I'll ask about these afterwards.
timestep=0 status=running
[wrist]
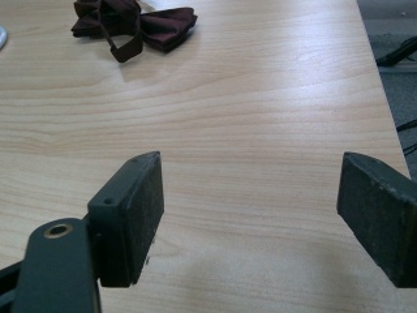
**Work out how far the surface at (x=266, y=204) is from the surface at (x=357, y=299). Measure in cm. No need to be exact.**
~5 cm

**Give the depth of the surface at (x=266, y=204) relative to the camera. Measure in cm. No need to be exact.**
~13 cm

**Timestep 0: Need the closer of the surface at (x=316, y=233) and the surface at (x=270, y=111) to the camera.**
The surface at (x=316, y=233)

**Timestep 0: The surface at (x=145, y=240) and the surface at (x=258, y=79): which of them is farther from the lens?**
The surface at (x=258, y=79)

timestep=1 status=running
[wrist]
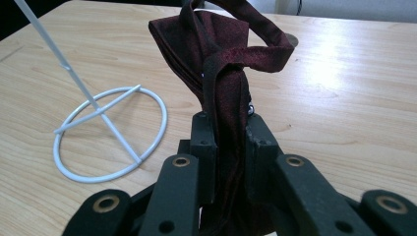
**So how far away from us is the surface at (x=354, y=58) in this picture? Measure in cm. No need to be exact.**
~29 cm

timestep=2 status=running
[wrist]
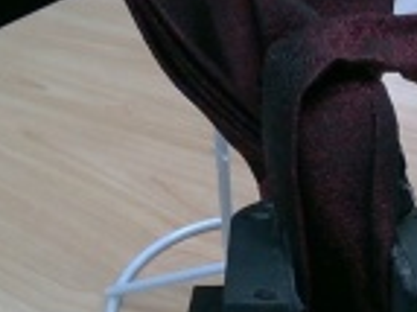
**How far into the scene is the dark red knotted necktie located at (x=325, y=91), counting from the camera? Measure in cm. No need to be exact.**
~9 cm

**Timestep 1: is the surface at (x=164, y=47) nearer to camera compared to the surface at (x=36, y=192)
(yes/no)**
Yes

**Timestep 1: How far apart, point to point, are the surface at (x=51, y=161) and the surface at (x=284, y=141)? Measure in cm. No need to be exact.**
~26 cm

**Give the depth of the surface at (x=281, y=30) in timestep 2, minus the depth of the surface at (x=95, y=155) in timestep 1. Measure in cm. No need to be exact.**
-13 cm

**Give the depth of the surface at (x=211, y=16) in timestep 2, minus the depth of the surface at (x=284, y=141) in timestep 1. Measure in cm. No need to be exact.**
-11 cm

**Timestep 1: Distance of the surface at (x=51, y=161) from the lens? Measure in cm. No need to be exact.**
~24 cm

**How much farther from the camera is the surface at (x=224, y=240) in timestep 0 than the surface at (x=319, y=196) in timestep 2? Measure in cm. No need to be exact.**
3 cm

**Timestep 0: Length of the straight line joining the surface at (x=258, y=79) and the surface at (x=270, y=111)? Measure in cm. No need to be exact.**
~4 cm

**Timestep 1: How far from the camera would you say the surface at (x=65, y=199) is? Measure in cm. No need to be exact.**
~21 cm

